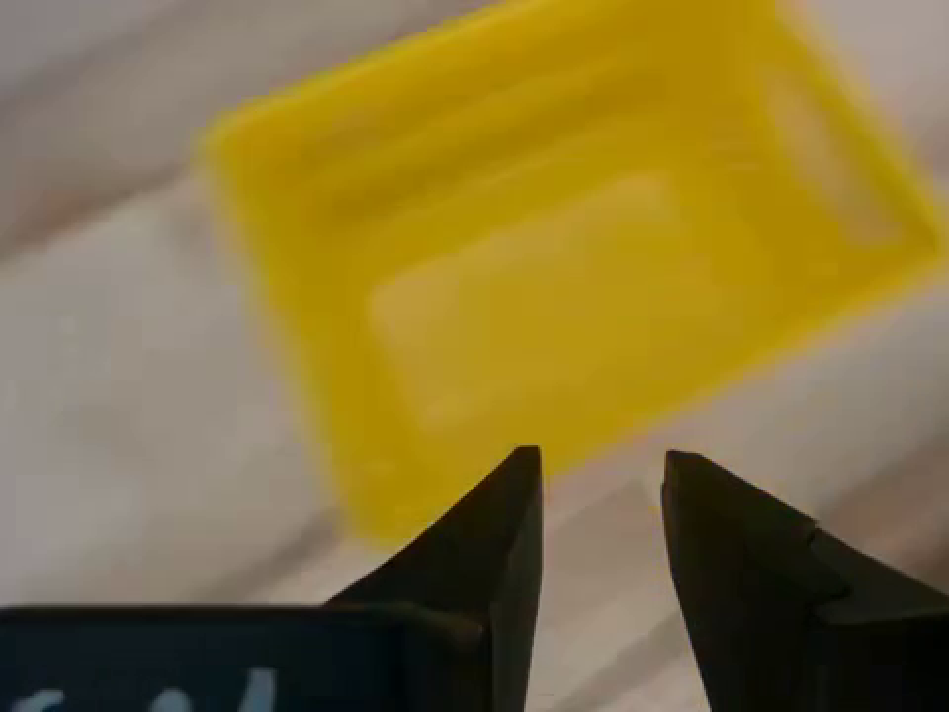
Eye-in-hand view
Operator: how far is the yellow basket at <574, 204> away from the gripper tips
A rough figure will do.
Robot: 15 cm
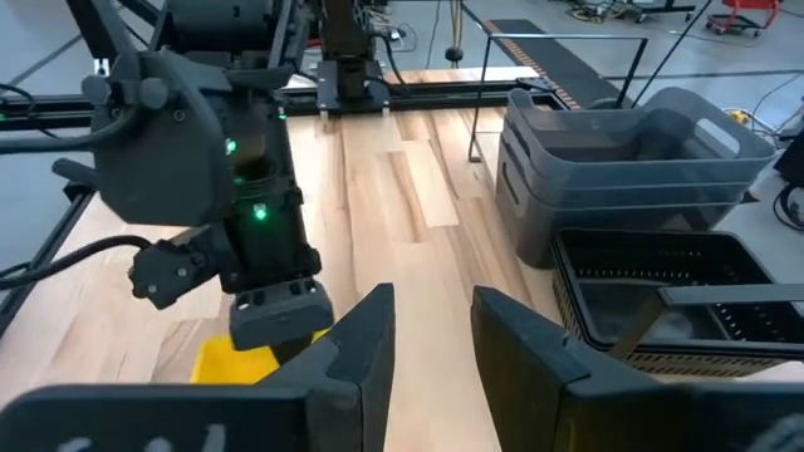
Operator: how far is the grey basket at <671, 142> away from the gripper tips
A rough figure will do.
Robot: 44 cm
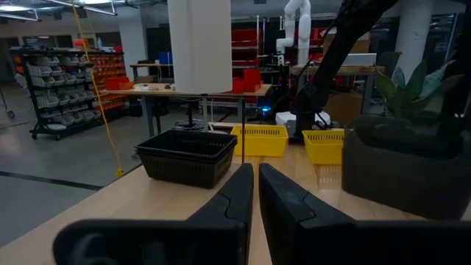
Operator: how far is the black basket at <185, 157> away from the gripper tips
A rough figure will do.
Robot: 37 cm
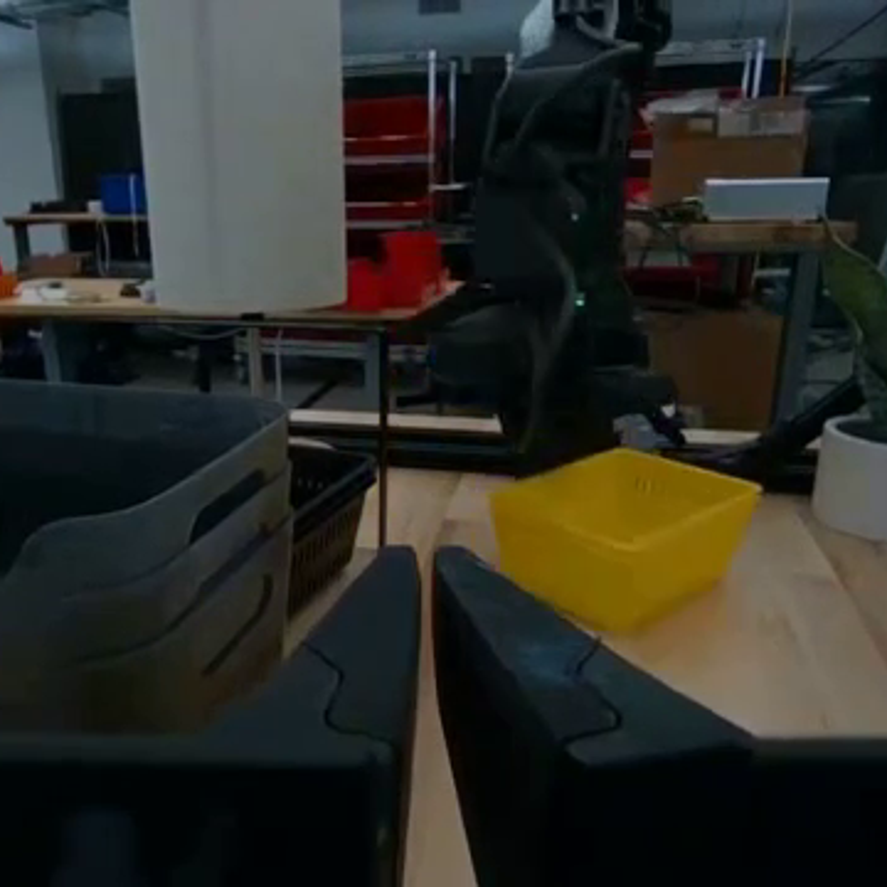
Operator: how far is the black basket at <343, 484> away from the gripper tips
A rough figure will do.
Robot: 35 cm
